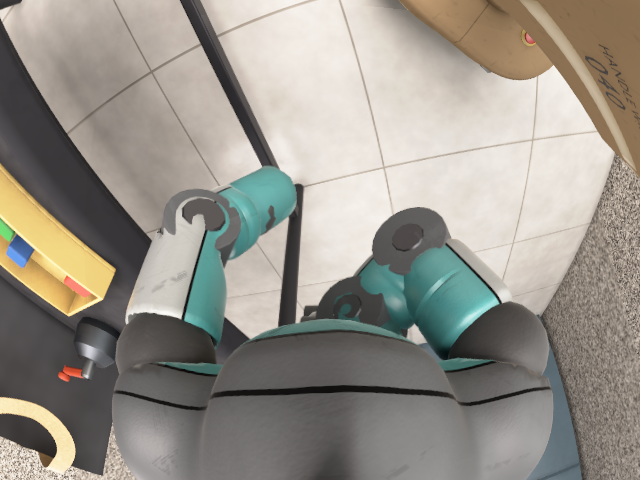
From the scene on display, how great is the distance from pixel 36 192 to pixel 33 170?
2.0 cm

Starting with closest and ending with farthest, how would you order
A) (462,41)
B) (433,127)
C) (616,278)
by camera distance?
(462,41) → (433,127) → (616,278)

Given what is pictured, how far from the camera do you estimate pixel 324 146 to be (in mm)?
960

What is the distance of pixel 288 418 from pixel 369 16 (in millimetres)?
887

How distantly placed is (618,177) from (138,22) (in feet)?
6.45

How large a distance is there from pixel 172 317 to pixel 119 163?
4.032 ft

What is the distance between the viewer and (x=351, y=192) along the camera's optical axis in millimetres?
1102

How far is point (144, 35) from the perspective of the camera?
0.64 meters

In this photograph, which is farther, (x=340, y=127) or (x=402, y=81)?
(x=340, y=127)

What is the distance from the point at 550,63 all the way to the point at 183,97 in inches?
40.61

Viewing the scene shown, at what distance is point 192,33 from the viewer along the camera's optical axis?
2.171ft

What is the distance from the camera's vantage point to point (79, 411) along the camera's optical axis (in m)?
0.32

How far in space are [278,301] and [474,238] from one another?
1093 millimetres

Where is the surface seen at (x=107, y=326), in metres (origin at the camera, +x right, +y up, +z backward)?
(-0.291, -0.119, -0.328)

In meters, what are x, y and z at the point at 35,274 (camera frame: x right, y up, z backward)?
(-0.313, -0.038, -0.223)

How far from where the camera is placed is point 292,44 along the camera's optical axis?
710mm

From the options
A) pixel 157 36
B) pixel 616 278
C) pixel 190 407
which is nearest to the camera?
pixel 190 407

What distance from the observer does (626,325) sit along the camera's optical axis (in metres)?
0.89

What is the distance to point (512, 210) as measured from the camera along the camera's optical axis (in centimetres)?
114.6

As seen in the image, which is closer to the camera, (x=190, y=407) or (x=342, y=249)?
(x=190, y=407)

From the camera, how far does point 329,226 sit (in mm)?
1232

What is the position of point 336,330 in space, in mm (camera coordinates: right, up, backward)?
(2, -11, -34)

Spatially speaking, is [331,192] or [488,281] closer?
[488,281]
